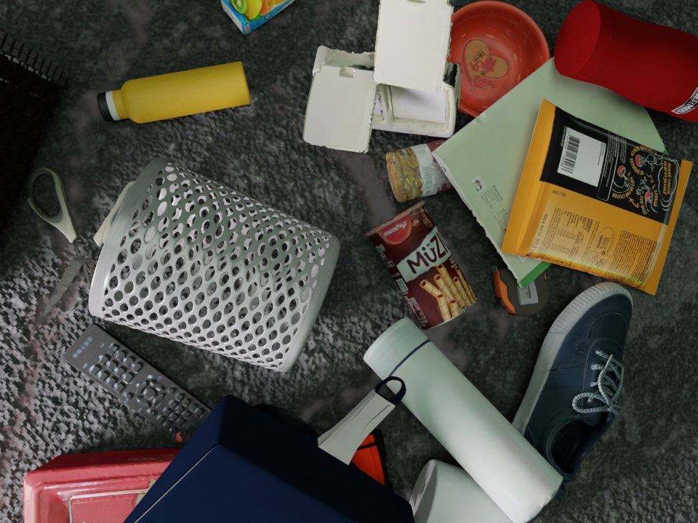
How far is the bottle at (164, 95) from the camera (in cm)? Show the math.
Opposite edges: (99, 109), (247, 83)
True size ≈ 15.3 cm
Apparent size = √((247 - 99)² + (109 - 83)²) = 150 px
Focal length ≈ 670 px
Distance = focal length × true size / apparent size = 670 × 15.3 / 150 = 68.3 cm
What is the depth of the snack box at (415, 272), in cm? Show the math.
Opposite edges: (393, 216), (453, 318)
True size ≈ 12.5 cm
Apparent size = √((453 - 393)² + (318 - 216)²) = 118 px
Distance = focal length × true size / apparent size = 670 × 12.5 / 118 = 71.0 cm
